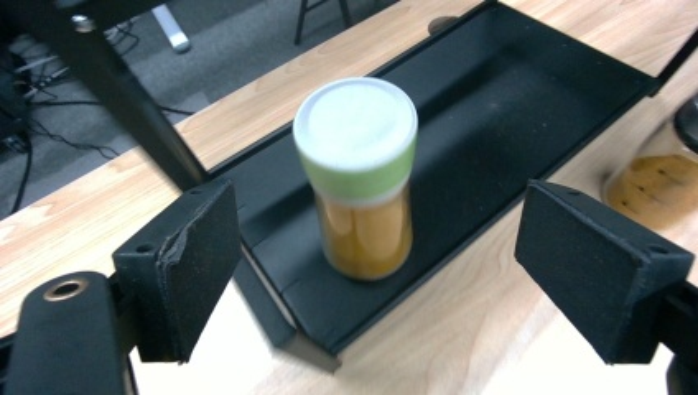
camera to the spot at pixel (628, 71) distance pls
376 mm

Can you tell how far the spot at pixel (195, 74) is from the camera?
1650 mm

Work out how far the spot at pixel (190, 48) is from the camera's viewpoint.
1763 mm

